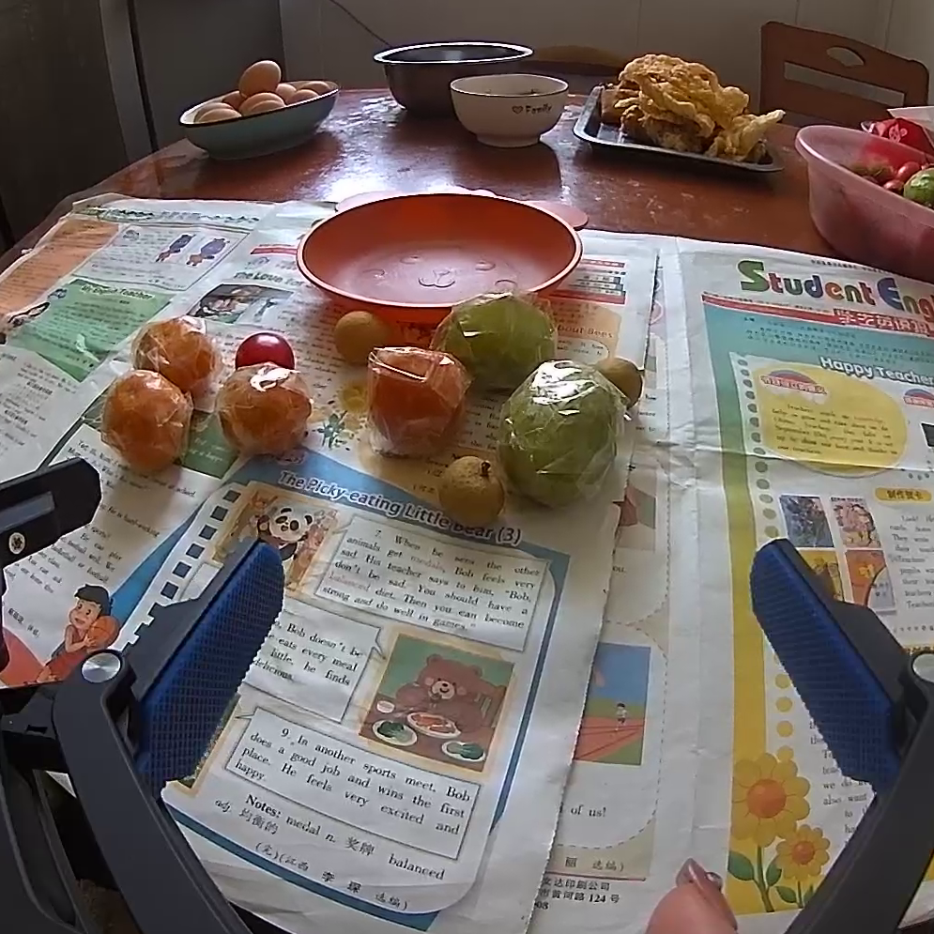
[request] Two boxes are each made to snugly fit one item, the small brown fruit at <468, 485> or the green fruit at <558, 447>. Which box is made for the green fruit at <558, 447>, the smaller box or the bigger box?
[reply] the bigger box
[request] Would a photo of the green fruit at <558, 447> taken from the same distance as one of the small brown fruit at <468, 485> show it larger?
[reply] yes
